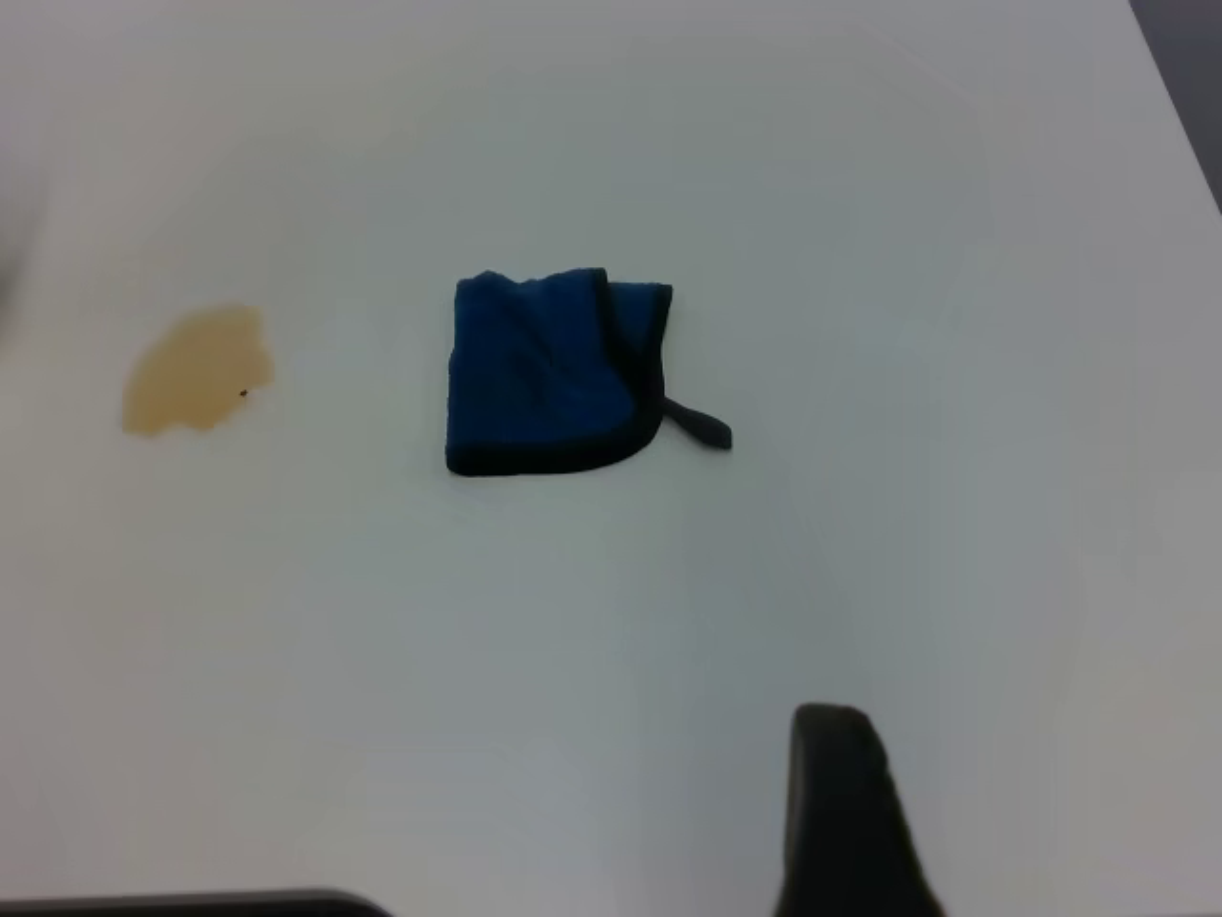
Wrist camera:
Find the true width of the stain at (201, 371). [metres] -> 0.087 m
